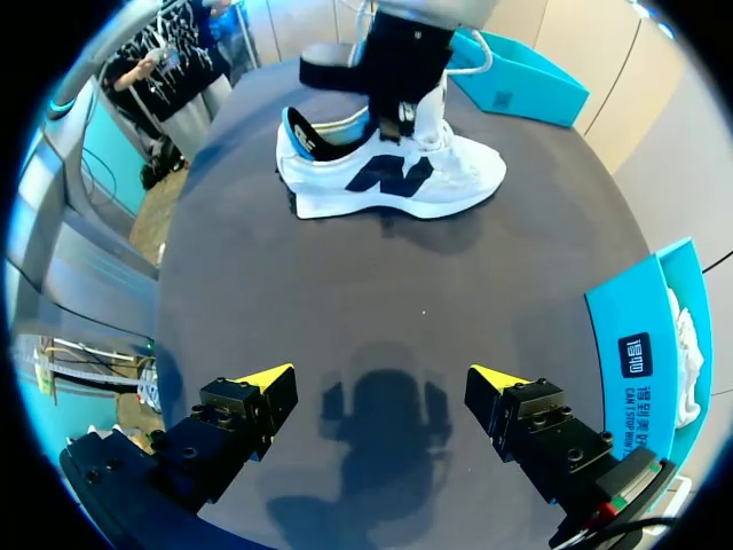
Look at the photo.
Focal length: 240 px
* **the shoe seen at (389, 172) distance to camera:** 24cm
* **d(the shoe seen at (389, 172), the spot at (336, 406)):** 25cm
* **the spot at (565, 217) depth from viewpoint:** 30cm
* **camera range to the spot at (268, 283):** 27cm
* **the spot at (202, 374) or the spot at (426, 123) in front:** the spot at (426, 123)
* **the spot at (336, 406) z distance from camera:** 22cm
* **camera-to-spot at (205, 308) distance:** 26cm
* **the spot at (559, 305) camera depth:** 25cm
